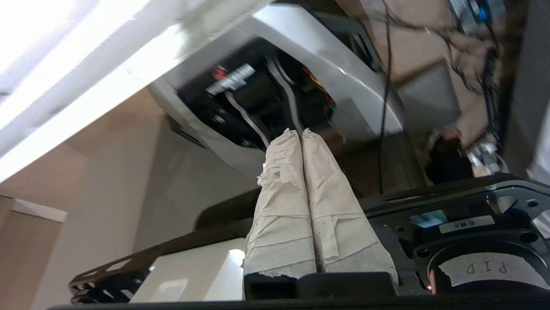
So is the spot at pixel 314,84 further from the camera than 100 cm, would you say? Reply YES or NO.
NO.
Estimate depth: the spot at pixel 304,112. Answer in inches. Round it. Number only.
30
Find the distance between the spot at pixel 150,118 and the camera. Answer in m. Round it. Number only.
1.12
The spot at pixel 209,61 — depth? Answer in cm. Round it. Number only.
59
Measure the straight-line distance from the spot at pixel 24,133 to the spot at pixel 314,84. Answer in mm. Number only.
585
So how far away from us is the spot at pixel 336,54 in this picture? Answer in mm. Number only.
605
